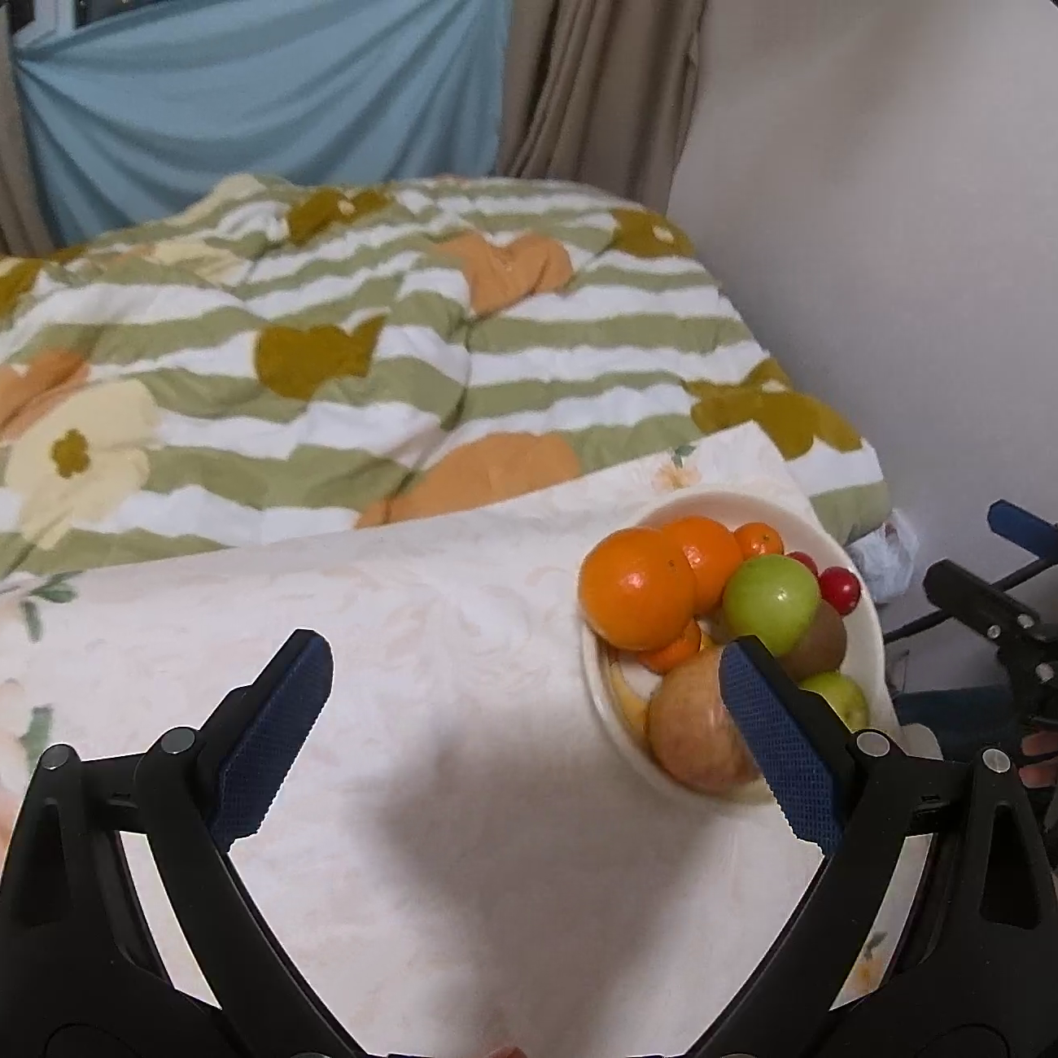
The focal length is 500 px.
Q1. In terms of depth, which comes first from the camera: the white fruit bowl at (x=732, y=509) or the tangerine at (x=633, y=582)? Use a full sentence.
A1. Of the white fruit bowl at (x=732, y=509) and the tangerine at (x=633, y=582), the one in front from the camera's view is the tangerine.

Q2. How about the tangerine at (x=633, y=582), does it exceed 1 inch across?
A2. Yep

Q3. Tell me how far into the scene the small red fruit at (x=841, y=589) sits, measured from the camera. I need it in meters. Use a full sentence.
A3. The small red fruit at (x=841, y=589) appears at a camera distance of 0.26 meters.

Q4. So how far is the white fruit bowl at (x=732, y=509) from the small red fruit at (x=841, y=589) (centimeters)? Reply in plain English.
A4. Straight-line distance, the white fruit bowl at (x=732, y=509) to the small red fruit at (x=841, y=589): 9 centimeters.

